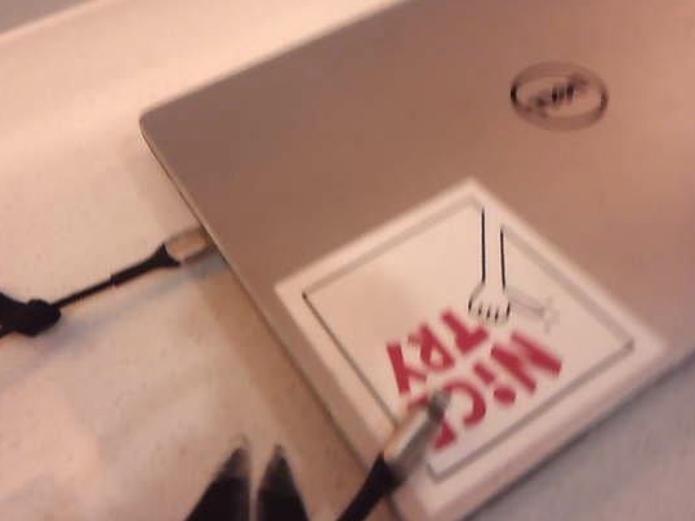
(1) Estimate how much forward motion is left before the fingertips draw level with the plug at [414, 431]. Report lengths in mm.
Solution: About 55 millimeters
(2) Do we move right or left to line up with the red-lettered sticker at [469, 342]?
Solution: Right
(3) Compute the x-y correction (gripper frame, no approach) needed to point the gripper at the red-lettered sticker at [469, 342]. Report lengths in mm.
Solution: 59 millimeters right; 42 millimeters down
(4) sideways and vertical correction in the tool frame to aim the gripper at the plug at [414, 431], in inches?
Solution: 1.5 inches right; 2.0 inches down
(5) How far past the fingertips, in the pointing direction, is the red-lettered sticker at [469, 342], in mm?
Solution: About 84 millimeters
